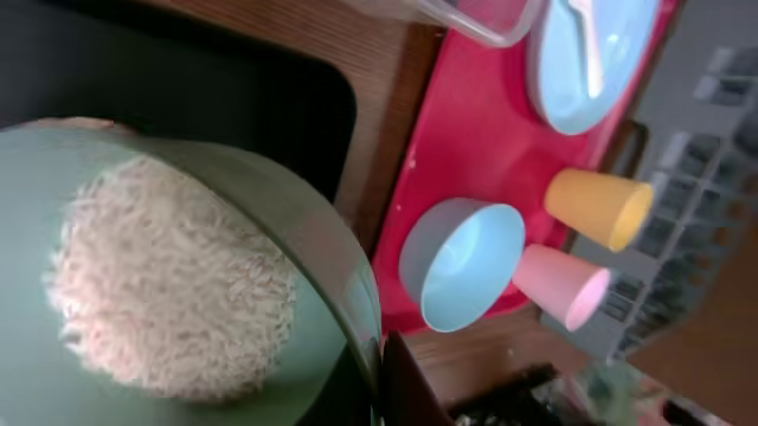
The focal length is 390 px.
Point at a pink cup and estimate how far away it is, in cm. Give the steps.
Location: (561, 282)
Opposite edges: (547, 311), (571, 256)
Size in the image = √((571 - 547)² + (311 - 256)²) = 60 px
Actual size ≈ 6.4 cm
Distance = focal length × actual size / size in the image = 390 × 6.4 / 60 = 41.6 cm
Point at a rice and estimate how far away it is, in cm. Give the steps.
Location: (172, 277)
Opposite edges: (61, 238), (287, 337)
Size in the image = √((287 - 61)² + (337 - 238)²) = 247 px
Actual size ≈ 7.5 cm
Distance = focal length × actual size / size in the image = 390 × 7.5 / 247 = 11.8 cm
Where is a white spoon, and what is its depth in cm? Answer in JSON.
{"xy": [590, 47], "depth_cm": 35.3}
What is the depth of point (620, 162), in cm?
51.3
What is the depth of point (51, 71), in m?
0.153
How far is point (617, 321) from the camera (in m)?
0.502
